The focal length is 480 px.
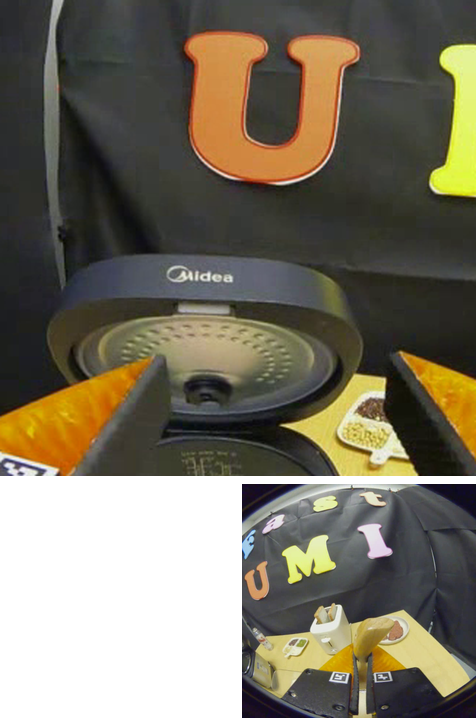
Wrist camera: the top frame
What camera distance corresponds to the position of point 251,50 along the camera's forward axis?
76.8 centimetres

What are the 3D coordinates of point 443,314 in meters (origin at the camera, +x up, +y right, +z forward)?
(-0.164, 0.351, 0.751)

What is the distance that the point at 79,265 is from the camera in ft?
3.208

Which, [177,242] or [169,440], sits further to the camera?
[177,242]

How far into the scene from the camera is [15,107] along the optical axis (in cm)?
78.0

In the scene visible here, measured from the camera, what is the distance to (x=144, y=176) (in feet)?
2.831

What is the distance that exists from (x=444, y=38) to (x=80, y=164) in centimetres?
74.4

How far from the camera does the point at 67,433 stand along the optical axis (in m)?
0.104

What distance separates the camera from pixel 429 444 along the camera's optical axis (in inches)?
4.13

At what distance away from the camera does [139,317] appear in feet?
0.885

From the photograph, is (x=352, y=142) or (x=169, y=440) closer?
(x=169, y=440)

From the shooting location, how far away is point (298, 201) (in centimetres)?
79.7

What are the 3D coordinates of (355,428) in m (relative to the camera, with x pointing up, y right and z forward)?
(-0.301, 0.148, 0.575)

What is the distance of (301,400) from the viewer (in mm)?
384

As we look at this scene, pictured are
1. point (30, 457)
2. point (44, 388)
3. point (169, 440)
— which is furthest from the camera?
point (44, 388)

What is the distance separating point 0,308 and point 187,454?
1.981 ft

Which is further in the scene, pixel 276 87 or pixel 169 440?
pixel 276 87

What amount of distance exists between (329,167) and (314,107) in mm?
120

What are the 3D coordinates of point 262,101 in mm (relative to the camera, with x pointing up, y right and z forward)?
(271, 40, 784)

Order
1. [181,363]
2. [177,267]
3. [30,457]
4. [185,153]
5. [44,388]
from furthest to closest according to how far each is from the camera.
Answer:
[44,388] → [185,153] → [181,363] → [177,267] → [30,457]

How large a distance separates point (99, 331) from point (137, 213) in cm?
60.6

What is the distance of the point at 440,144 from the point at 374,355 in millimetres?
445

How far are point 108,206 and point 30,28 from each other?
0.431 meters
